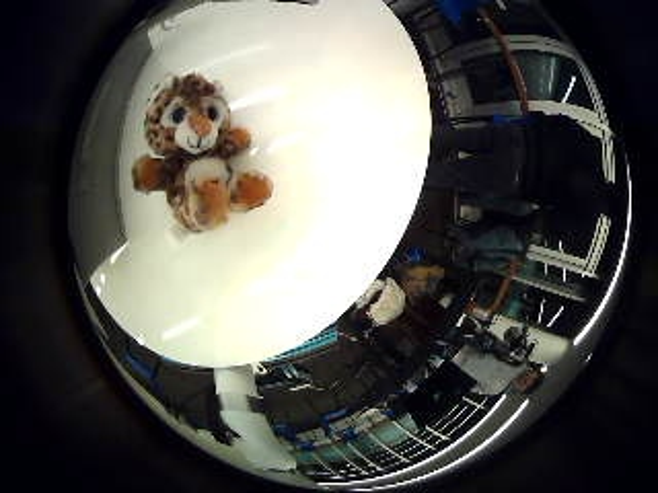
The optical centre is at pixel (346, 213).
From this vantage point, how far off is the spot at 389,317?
Maybe 1056 mm.
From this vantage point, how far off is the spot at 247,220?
Maybe 168 mm.
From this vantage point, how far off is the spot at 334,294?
Maybe 254 mm.
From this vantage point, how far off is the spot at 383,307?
Maybe 999 mm.
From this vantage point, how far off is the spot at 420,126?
Maybe 290 mm.
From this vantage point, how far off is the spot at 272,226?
Maybe 185 mm.
